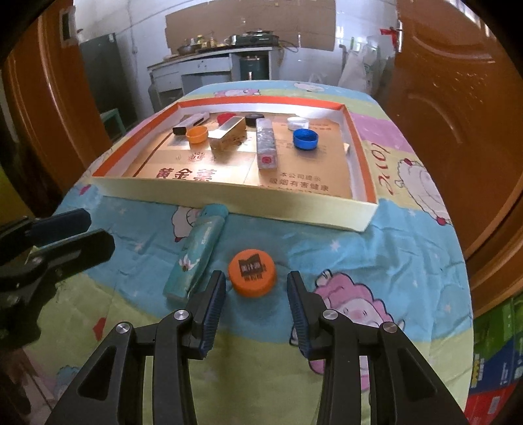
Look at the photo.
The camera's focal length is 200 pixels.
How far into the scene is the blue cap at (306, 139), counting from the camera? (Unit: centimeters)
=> Approx. 22.5 centimeters
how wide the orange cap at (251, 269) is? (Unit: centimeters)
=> Approx. 2.9 centimeters
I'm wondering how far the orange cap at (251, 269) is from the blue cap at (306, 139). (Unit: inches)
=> Approx. 7.0 inches
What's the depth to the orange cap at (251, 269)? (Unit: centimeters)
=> Approx. 12.3 centimeters
